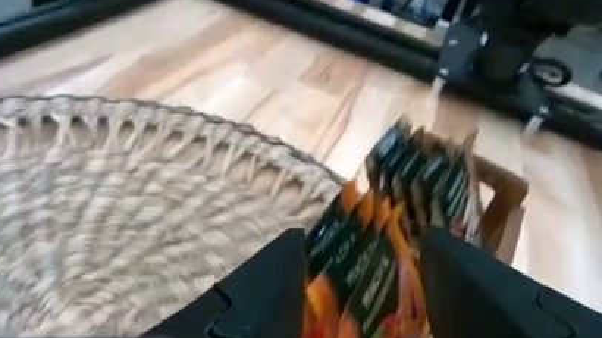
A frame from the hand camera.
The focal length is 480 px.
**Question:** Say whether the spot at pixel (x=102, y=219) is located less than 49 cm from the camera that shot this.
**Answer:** yes

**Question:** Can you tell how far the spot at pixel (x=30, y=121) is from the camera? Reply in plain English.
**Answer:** Roughly 29.9 cm.

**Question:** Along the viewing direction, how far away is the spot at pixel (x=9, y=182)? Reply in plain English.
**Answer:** Depth: 25.7 cm.

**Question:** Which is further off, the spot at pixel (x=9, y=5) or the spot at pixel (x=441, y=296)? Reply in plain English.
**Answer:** Farther: the spot at pixel (x=9, y=5)

